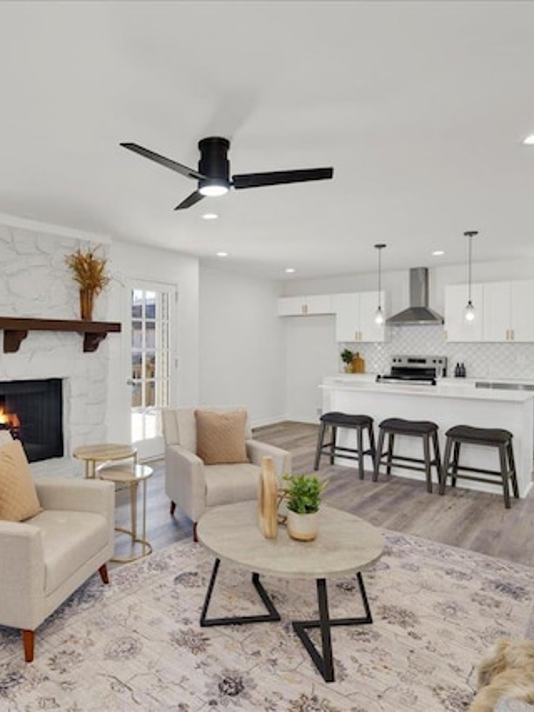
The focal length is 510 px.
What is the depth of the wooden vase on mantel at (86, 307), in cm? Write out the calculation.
Opposite edges: (87, 288), (87, 321)
Real size ≈ 32.4 cm
Apparent size = 321 - 288 = 33 px
Distance = focal length * real size / apparent size = 510 * 32.4 / 33 = 500.7 cm
